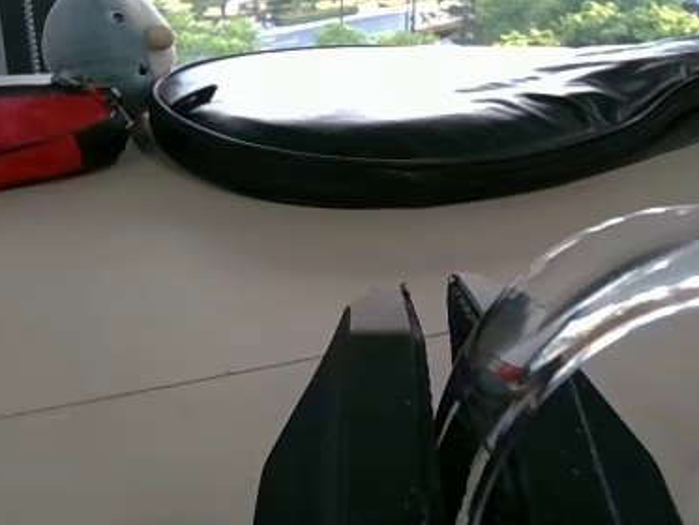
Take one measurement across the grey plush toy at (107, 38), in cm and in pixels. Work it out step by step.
Actual span ≈ 6.3 cm
Edges: (53, 9), (167, 71)
Apparent span = √((167 - 53)² + (71 - 9)²) = 130 px
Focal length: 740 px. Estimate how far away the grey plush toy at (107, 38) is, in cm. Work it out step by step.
Distance = focal length × actual span / apparent span = 740 × 6.3 / 130 = 35.9 cm
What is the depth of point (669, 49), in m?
0.445
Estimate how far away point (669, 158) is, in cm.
38.9
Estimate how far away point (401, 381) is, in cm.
7.1
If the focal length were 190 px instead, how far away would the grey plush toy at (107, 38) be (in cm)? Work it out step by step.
Distance = focal length × actual span / apparent span = 190 × 6.3 / 130 = 9.2 cm
